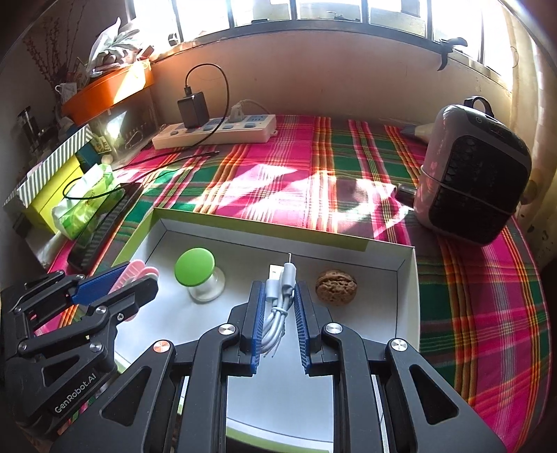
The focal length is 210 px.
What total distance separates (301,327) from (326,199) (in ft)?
0.543

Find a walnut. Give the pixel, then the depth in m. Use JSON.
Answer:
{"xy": [336, 288], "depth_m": 0.135}

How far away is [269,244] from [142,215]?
0.184 meters

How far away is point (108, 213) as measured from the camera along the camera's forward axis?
26.2 centimetres

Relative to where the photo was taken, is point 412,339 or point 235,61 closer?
point 412,339

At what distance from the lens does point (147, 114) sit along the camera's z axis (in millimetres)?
423

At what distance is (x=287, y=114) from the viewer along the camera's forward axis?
0.422 meters

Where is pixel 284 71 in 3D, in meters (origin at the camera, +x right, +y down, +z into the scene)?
(0.016, -0.336, 0.351)

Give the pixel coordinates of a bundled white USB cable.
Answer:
(277, 307)

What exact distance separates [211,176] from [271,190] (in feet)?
0.303

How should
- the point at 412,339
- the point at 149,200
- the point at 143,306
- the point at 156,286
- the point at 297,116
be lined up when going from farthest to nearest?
the point at 297,116
the point at 149,200
the point at 143,306
the point at 156,286
the point at 412,339

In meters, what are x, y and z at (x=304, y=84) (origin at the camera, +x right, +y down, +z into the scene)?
(0.057, -0.309, 0.365)

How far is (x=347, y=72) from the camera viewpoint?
0.319 m

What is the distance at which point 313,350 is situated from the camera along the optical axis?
72mm

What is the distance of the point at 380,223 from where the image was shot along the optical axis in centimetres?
19.9

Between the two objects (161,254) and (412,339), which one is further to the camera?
(161,254)

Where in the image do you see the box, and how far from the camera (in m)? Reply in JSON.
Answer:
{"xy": [407, 279], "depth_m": 0.135}

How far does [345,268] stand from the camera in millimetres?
168

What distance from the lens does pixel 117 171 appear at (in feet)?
1.151

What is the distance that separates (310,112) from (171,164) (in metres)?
0.302
